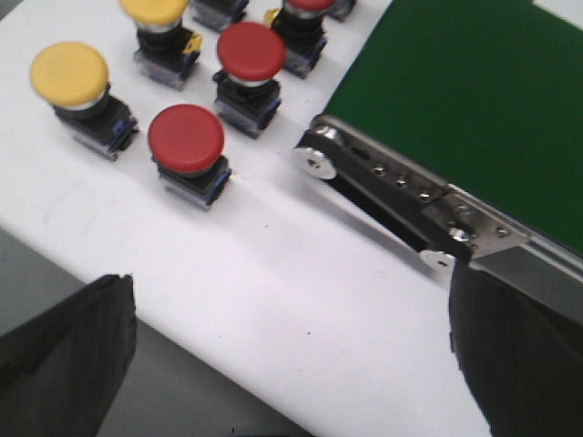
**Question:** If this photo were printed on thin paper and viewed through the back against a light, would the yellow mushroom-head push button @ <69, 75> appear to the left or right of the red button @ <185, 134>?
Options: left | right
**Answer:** right

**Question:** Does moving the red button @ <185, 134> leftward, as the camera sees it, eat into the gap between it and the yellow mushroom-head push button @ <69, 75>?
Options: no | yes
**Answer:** yes

